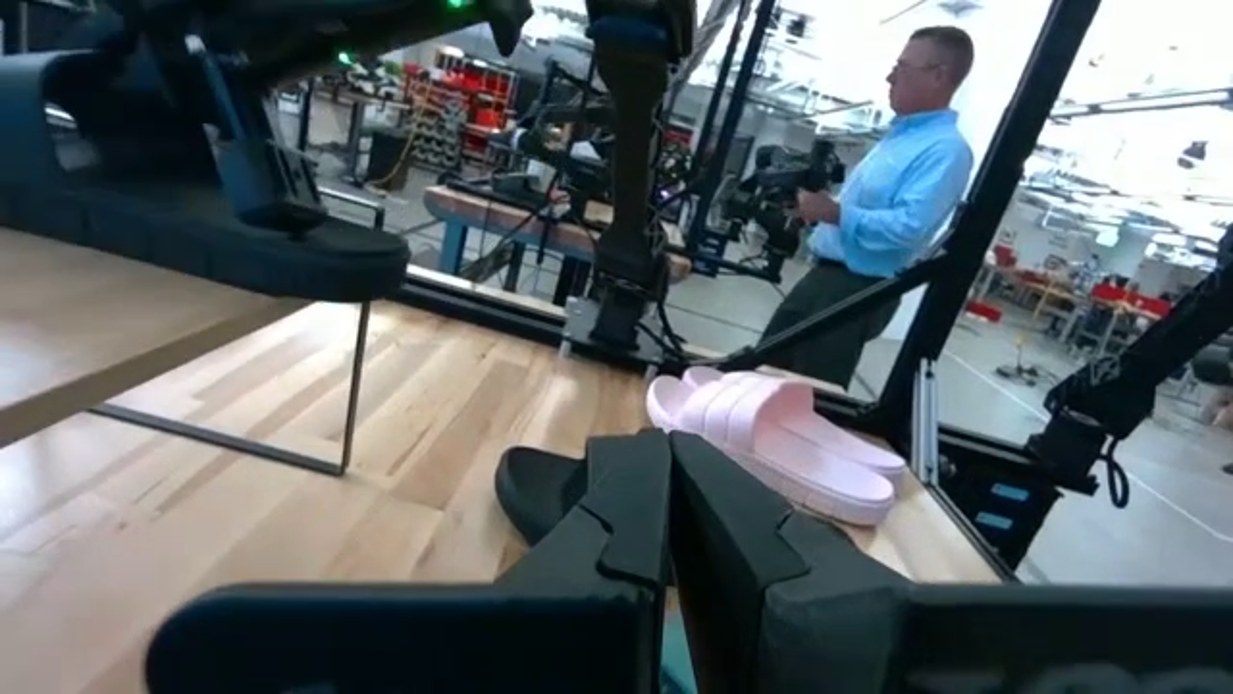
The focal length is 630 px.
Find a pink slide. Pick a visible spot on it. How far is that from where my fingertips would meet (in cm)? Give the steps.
Where the fingertips would meet: at (678, 461), depth ≈ 11.0 cm
Pink slide: at (738, 413), depth ≈ 58.5 cm
Forward = object depth − fingertip depth = 58.5 − 11.0 = 47.5 cm
Right of the fingertips ≈ 10.0 cm
Down from the fingertips ≈ 3.8 cm
Distance = √(forward² + right² + down²) = √(47.5² + 10.0² + 3.8²) = 48.7 cm
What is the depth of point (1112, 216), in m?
3.619
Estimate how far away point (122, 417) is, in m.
0.415
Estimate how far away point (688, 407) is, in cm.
61.6
